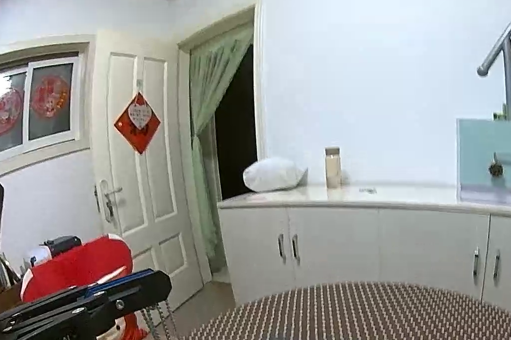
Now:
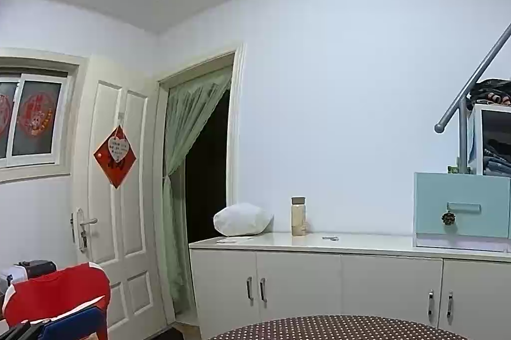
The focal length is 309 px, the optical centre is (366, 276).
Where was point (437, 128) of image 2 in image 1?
[480, 72]
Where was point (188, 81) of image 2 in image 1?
[209, 40]
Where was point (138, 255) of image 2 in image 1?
[169, 218]
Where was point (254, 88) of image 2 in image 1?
[278, 39]
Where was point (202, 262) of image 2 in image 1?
[230, 221]
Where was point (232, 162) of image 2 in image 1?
[260, 116]
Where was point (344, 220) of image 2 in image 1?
[382, 170]
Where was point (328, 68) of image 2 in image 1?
[356, 13]
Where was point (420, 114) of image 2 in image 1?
[460, 57]
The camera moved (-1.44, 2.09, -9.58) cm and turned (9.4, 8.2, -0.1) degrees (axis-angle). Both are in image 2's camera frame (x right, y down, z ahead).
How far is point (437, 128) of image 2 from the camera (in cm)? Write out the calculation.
Same point in image 1: (480, 72)
Lens distortion: too large to triangulate
Estimated depth ≈ 108.9 cm
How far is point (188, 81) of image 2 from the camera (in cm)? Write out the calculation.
Same point in image 1: (209, 40)
Lens distortion: too large to triangulate
Estimated depth ≈ 174.7 cm
